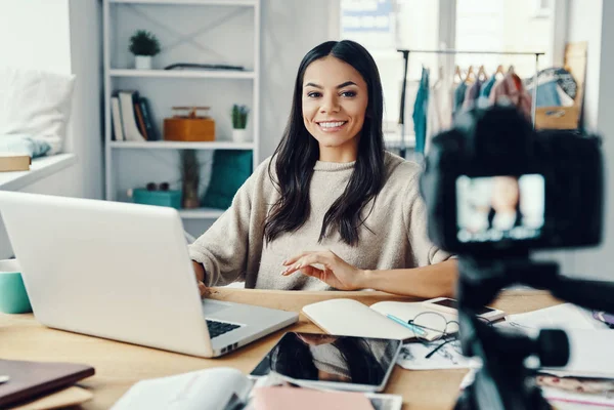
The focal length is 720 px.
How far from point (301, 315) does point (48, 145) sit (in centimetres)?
208

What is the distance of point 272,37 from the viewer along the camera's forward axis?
394 cm

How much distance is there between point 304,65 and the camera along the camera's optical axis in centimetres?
184

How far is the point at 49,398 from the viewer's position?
899mm

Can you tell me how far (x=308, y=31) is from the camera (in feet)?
13.0

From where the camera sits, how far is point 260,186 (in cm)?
187

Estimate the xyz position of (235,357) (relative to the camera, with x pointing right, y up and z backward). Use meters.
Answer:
(-0.11, -0.23, -1.08)

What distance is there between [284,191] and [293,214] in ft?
0.26

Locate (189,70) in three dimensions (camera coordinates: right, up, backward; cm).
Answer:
(-62, 72, -383)

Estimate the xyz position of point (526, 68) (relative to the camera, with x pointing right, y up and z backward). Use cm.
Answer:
(123, 77, -405)

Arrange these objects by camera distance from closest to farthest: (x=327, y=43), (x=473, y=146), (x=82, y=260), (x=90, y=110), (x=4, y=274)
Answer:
(x=473, y=146), (x=82, y=260), (x=4, y=274), (x=327, y=43), (x=90, y=110)

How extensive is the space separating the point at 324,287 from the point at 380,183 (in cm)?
29

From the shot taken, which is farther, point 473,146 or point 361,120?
point 361,120

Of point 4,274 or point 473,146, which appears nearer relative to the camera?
point 473,146

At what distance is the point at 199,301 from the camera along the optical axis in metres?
1.01

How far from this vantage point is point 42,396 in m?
0.90

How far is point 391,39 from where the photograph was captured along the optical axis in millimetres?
4098

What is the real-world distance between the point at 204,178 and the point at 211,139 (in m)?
0.28

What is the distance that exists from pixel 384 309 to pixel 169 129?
2.74 meters

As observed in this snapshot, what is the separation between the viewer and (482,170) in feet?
2.03

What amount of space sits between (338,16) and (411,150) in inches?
33.0

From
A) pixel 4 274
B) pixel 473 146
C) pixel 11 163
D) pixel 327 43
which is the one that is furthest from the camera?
pixel 11 163

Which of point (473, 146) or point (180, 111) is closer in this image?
point (473, 146)
